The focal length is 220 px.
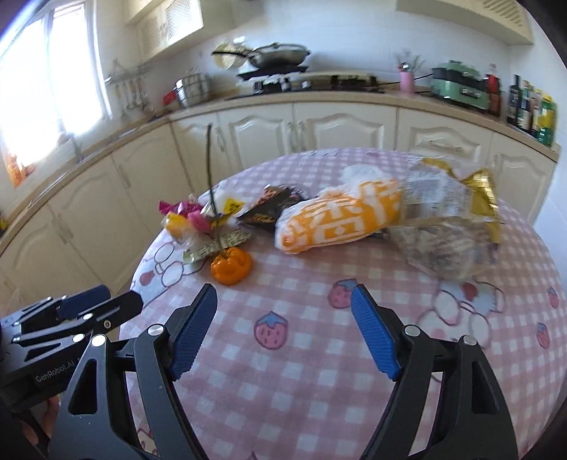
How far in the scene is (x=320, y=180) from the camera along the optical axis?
12.86 inches

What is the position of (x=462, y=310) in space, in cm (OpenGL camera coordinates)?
(15.7, -7.0, -13.2)

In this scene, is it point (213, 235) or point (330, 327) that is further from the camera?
point (213, 235)

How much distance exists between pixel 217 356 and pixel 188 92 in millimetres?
1681

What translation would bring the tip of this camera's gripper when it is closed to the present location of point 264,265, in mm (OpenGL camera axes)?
(-18, 2, -80)

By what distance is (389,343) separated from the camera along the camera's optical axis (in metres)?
0.067

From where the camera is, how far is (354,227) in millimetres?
185

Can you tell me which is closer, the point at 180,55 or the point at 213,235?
the point at 213,235

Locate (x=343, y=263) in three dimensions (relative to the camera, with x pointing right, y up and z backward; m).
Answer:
(0.057, -0.031, -0.198)

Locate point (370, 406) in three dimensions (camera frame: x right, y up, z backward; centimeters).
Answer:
(5.6, -11.4, -9.7)

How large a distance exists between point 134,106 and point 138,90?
15.6 cm

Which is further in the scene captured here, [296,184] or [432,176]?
[296,184]

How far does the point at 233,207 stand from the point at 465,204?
24.9 cm

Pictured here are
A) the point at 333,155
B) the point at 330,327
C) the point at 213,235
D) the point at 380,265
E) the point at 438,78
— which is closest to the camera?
the point at 330,327

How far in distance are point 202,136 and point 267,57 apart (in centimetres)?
56.8

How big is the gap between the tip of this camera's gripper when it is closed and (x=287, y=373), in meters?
0.062

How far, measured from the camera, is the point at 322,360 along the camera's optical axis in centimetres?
13.1

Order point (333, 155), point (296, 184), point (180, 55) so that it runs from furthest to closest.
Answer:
point (180, 55), point (333, 155), point (296, 184)

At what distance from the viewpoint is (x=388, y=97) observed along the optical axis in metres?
0.606

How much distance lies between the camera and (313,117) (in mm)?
792

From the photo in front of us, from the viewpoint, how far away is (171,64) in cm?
135.8

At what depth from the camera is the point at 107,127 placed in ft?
3.688

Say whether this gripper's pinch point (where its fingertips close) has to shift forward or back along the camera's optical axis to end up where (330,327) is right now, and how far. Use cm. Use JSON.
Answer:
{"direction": "forward", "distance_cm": 2.2}

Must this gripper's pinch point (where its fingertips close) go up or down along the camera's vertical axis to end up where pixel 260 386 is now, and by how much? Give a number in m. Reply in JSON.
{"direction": "down", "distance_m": 0.070}

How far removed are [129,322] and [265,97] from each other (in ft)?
3.022

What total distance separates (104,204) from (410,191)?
4.113ft

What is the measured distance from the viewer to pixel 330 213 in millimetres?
185
